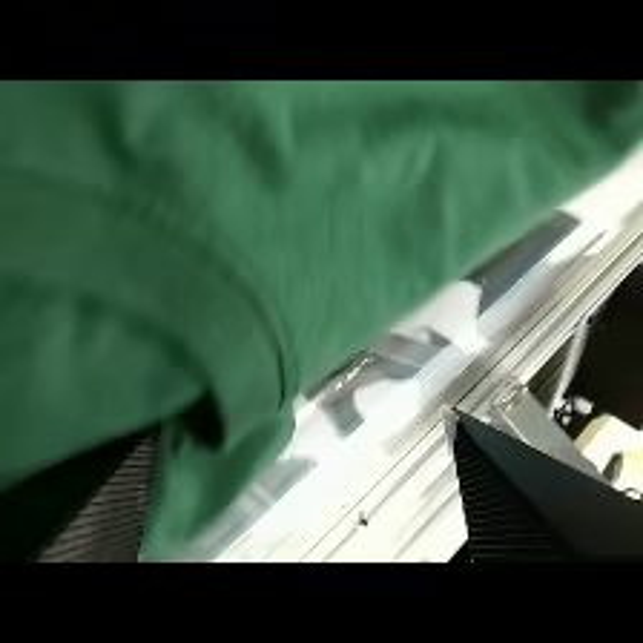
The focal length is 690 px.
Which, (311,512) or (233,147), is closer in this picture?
(233,147)

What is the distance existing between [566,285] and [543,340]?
0.05m

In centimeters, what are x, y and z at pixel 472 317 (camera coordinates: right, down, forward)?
(10.5, -0.9, 42.1)

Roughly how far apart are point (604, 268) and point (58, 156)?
50.9 cm

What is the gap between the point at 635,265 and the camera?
576 mm

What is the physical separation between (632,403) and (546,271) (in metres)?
0.18

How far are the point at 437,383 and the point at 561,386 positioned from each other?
0.23m

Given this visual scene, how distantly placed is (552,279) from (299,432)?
0.27 m

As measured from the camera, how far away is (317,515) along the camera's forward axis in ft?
1.32

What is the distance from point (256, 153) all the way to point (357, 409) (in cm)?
20.5

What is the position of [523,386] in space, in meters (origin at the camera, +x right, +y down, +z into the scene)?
(0.168, 0.040, 0.517)

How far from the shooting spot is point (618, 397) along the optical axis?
599mm

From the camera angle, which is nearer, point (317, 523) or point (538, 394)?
point (317, 523)

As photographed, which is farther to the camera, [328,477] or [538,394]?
[538,394]

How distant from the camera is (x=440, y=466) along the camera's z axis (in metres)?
0.52

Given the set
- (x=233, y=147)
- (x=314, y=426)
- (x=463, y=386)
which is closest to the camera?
(x=233, y=147)

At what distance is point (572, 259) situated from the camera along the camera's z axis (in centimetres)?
52.3

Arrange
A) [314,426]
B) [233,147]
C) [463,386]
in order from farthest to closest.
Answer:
[463,386] > [314,426] > [233,147]

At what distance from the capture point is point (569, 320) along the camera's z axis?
537mm

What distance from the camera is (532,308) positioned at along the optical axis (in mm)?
512

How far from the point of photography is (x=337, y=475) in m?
0.39

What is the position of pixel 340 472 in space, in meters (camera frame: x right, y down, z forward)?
(0.023, 0.080, 0.394)

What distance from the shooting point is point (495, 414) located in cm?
50.8
